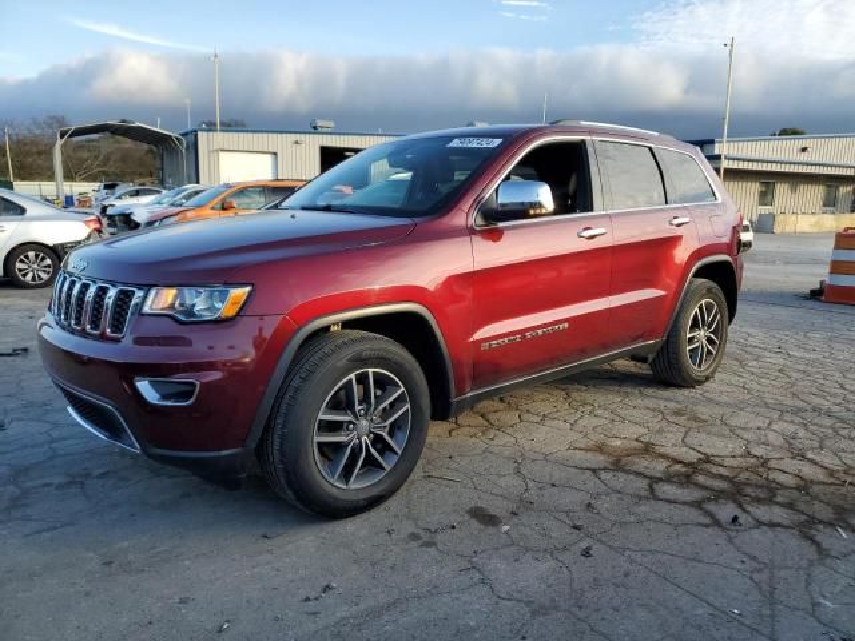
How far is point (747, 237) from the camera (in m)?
5.625
